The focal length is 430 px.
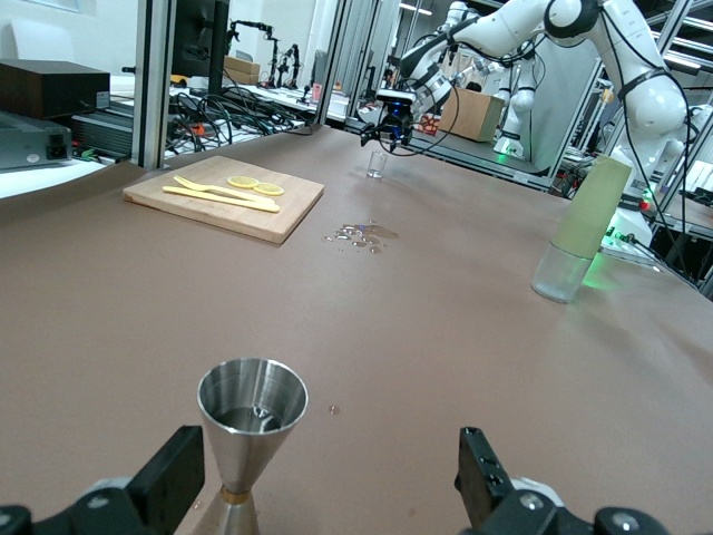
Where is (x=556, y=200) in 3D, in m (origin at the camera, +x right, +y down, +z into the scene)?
(0.777, -0.287, 1.704)

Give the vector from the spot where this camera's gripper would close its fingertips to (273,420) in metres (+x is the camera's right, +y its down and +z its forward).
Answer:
(-0.030, 0.007, 0.036)

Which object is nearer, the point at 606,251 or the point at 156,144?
the point at 156,144

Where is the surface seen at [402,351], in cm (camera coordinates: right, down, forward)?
(4.5, 8.5, 46.1)

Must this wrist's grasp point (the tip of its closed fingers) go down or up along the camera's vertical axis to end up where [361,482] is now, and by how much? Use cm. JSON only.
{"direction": "down", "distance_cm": 8.5}

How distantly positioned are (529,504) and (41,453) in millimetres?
289

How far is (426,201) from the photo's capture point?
1093 mm

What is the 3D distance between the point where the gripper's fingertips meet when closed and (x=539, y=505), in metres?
0.08

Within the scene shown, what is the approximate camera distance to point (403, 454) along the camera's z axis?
1.098 ft

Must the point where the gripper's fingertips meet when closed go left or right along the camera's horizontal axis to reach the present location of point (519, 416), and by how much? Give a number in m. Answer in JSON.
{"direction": "right", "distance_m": 0.164}

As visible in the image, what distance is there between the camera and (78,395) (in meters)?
0.30

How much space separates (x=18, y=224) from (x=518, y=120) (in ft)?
9.66

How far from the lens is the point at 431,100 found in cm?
121.0

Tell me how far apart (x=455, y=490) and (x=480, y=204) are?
1027 millimetres

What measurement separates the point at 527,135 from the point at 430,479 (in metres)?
3.01

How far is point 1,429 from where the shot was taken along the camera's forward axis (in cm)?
26.8

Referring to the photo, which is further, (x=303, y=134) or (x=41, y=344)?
(x=303, y=134)

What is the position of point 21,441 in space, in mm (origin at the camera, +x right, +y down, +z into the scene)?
(-209, 104, 264)

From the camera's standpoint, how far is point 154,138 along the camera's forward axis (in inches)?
28.24

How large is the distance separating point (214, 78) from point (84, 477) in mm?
1381

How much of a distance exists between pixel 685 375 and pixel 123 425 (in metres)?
0.67

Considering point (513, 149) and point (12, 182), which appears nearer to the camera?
point (12, 182)

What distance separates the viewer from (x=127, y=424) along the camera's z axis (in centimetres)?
29.4

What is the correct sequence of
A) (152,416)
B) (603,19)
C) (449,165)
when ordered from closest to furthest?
(152,416) < (603,19) < (449,165)

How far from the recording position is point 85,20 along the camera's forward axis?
2620 mm

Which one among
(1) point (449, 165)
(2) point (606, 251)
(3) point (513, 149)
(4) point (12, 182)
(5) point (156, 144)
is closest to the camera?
(4) point (12, 182)

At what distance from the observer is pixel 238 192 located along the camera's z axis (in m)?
0.69
